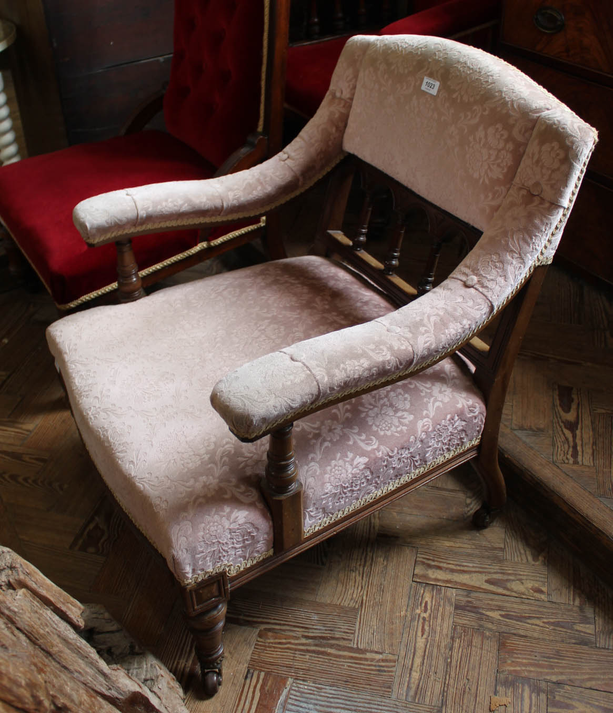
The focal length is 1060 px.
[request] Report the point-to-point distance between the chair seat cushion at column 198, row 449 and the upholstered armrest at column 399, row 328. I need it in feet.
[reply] about 1.1 ft
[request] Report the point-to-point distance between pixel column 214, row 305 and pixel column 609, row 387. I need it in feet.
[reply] about 3.0 ft
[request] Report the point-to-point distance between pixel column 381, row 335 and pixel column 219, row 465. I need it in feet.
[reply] about 1.0 ft
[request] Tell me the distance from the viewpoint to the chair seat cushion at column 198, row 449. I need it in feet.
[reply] about 5.1 ft
